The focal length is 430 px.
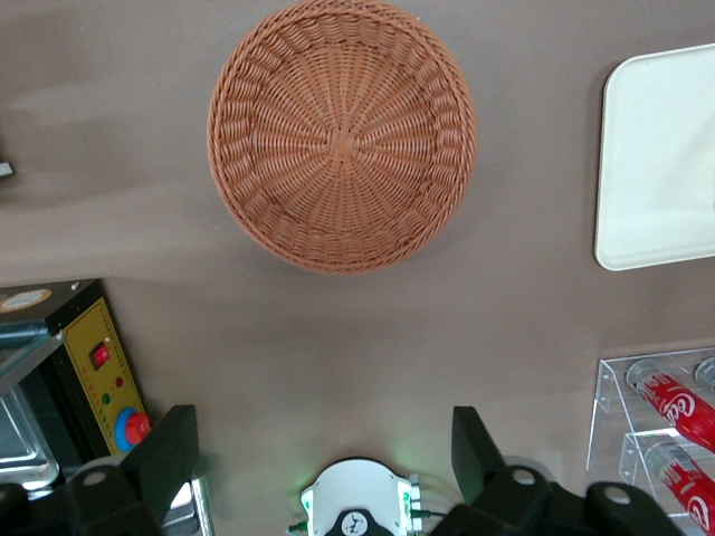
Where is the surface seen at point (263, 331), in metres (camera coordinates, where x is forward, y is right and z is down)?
(0.621, -0.140, 0.082)

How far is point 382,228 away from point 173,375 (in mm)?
386

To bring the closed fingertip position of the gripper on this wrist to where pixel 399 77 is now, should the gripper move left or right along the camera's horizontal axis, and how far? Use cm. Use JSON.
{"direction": "right", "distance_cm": 5.6}

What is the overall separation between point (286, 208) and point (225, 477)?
1.590 ft

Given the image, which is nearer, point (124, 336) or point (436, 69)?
point (436, 69)

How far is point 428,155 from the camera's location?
1.694 feet

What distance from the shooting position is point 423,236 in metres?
0.512

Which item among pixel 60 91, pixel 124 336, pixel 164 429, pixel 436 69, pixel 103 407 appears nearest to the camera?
pixel 164 429

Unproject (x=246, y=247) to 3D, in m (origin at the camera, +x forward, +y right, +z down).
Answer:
(0.571, -0.151, -0.035)

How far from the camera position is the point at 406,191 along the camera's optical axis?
1.751 ft

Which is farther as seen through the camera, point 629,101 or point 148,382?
point 148,382

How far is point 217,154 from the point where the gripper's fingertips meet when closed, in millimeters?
385

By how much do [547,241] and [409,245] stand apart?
204 mm

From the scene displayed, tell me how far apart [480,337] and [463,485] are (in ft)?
1.729

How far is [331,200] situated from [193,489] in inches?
20.33

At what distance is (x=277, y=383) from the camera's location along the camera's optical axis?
656mm

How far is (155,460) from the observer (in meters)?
0.118

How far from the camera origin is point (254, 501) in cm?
75.1

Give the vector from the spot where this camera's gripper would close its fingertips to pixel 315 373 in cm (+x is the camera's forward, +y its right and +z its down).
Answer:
(48.9, -5.5, 9.8)

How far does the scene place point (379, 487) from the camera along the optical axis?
0.667 metres

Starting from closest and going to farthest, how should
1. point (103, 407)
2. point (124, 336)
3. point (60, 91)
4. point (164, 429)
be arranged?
point (164, 429), point (60, 91), point (103, 407), point (124, 336)

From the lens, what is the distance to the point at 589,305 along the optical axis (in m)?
0.620

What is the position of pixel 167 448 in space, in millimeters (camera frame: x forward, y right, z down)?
(125, -56, 51)

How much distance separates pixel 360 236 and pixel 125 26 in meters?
0.349

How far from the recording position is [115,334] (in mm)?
595

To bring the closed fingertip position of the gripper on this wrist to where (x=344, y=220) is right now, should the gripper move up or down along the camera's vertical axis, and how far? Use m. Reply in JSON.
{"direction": "up", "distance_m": 0.120}
